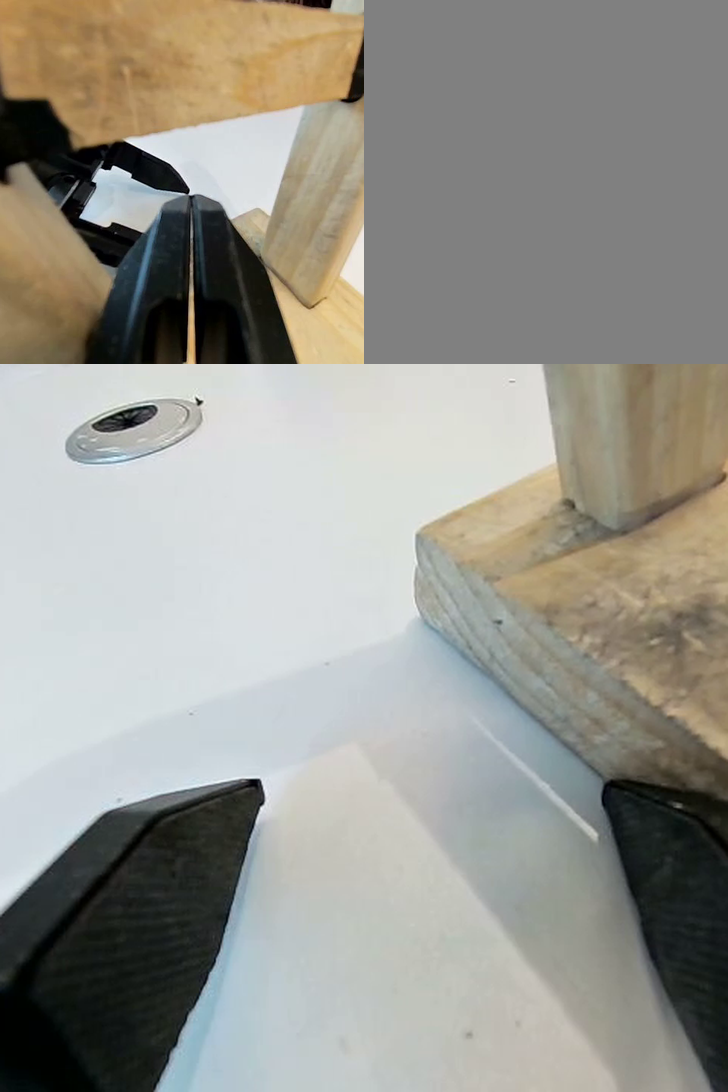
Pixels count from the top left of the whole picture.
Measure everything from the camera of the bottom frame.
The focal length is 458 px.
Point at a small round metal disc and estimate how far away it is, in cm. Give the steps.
Position in the image: (134, 429)
Edges: (67, 453), (202, 409)
Size in pixels = sqrt((202 - 67)^2 + (453 - 409)^2) = 142 px
Physical size ≈ 6.3 cm
Depth = focal length * physical size / size in pixels = 458 * 6.3 / 142 = 20.3 cm
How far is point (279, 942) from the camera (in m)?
0.088
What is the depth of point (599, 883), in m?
0.090
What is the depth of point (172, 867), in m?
0.068
